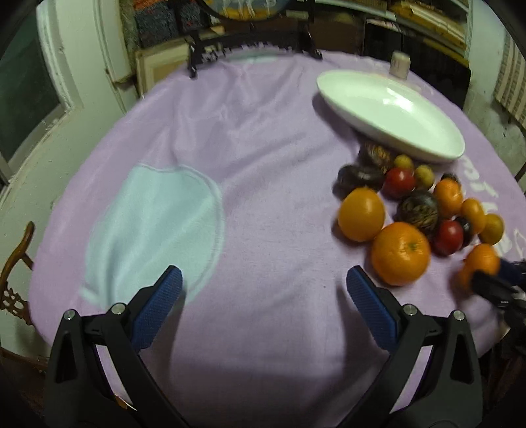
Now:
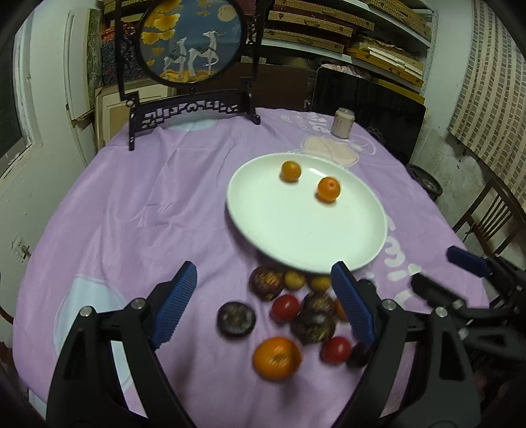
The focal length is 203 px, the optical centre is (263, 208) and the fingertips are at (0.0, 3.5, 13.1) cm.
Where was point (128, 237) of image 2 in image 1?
[206, 129]
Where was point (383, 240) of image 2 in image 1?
[462, 149]
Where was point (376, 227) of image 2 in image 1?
[453, 138]
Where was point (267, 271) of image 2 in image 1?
[376, 146]
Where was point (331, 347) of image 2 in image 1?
[440, 231]
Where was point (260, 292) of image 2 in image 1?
[374, 164]
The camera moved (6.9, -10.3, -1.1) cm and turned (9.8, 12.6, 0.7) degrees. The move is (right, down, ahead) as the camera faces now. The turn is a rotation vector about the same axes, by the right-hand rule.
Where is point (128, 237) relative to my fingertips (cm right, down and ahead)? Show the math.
Same point in image 1: (206, 129)
Lens distortion: too large to triangulate
Depth by eye ~ 24.1 cm
Right of the camera ~ -19.3 cm
Down from the camera ~ 4.1 cm
Offset = (right, down, depth) - fingertips = (-19.3, 4.1, 24.1) - (0.0, 3.5, 13.1) = (-19.3, 0.6, 11.0) cm
Between the fingers? no
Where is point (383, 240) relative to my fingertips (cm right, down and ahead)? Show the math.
Same point in image 1: (462, 149)
Lens distortion: too large to triangulate
Depth by eye ~ 25.2 cm
Right of the camera ~ 17.4 cm
Down from the camera ~ 4.6 cm
Offset = (right, down, depth) - fingertips = (17.4, 4.6, 25.2) - (0.0, 3.5, 13.1) = (17.4, 1.1, 12.1) cm
Between the fingers? no
